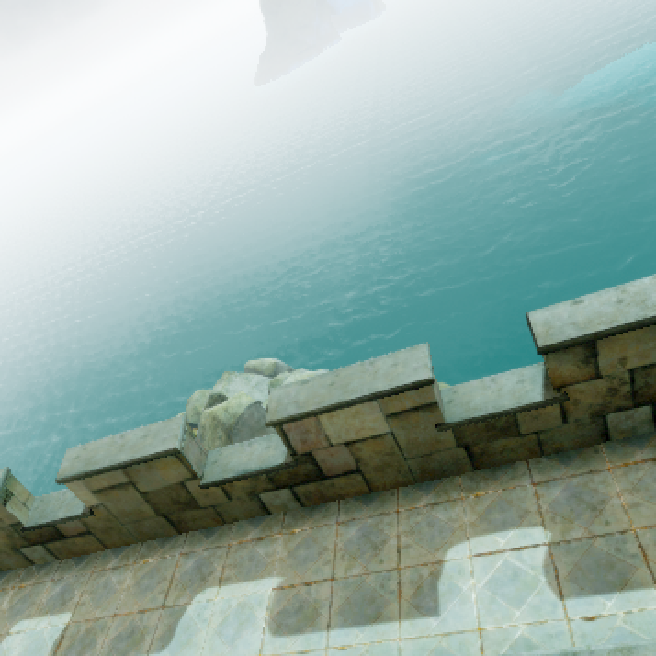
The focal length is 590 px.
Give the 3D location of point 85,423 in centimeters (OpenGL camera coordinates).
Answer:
(-2823, -1133, -6628)

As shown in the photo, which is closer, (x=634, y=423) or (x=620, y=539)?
(x=620, y=539)

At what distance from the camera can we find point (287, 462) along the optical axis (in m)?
8.33

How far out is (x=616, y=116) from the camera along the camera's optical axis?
73508mm

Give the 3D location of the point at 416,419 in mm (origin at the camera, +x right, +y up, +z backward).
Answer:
(1163, -1262, -7772)

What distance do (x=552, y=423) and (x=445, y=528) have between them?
1936 mm

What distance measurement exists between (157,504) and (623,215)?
61156 millimetres

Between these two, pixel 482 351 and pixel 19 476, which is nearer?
pixel 482 351

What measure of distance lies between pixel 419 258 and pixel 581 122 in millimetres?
29379

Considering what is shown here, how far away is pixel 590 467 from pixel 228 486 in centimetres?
509

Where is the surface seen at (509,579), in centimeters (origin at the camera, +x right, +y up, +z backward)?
(211, -294, -655)

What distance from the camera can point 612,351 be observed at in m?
7.02

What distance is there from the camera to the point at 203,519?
9.21 m

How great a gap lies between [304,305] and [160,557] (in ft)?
204

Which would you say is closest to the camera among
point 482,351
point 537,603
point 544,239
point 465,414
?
point 537,603

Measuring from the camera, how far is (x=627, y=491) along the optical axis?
22.8ft

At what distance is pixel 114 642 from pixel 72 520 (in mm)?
2366

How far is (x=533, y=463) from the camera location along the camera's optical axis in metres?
7.88

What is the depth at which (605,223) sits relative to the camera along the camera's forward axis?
61.6 m

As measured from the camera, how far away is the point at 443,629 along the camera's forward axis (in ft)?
20.7

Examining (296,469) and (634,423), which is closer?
(634,423)

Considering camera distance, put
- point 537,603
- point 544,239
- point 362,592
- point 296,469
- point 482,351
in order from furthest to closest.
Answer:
point 544,239 > point 482,351 > point 296,469 > point 362,592 > point 537,603

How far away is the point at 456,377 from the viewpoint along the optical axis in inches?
2041
